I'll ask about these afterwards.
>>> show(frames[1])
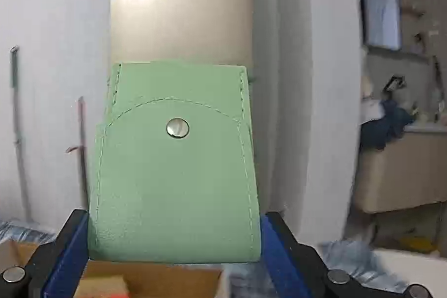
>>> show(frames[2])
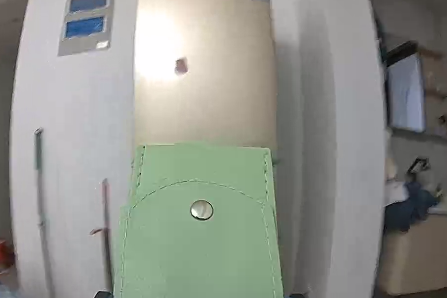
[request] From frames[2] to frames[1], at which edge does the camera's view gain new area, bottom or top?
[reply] bottom
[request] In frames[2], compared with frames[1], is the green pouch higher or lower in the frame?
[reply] lower
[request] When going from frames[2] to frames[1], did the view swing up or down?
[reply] down
